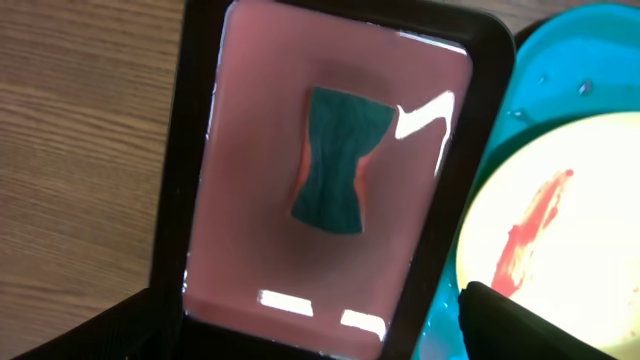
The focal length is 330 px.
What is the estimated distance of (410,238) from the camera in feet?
0.775

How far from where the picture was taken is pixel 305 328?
0.261 m

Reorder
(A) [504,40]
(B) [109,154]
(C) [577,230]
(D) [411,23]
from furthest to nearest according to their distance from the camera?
(B) [109,154] → (C) [577,230] → (D) [411,23] → (A) [504,40]

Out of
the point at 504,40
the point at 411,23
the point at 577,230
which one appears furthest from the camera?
the point at 577,230

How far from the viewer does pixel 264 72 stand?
22.3 centimetres

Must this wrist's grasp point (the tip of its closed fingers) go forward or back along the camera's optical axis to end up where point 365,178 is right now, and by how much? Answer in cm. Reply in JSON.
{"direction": "forward", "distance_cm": 13.5}

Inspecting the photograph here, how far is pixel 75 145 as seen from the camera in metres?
0.252

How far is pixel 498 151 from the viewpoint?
0.220m

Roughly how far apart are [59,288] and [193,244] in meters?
0.138

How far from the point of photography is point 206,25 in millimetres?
198

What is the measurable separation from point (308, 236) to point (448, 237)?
0.099 m

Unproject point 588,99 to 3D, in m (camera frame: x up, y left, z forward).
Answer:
(0.053, -0.174, 0.208)

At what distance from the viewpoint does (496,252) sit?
0.232m

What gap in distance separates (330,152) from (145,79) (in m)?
0.149

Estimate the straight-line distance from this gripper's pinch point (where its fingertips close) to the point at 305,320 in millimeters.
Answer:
182

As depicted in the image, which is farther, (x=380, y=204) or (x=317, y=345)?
(x=317, y=345)

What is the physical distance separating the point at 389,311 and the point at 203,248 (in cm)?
15.3

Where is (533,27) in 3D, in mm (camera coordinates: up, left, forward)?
(98, -136, 205)

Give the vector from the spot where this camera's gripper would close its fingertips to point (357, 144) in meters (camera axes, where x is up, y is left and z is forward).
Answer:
(0.057, -0.024, 0.110)

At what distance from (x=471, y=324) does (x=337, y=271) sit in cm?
16.4

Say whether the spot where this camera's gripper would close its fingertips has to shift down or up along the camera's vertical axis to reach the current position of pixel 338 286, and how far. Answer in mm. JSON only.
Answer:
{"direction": "down", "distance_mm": 48}

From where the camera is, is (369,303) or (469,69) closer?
(469,69)

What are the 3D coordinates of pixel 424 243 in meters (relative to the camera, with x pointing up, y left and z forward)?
(-0.046, -0.075, 0.236)

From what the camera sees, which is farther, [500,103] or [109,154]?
[109,154]

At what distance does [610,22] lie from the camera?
7.50 inches

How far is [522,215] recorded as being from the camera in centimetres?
22.4

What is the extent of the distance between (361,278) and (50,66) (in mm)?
284
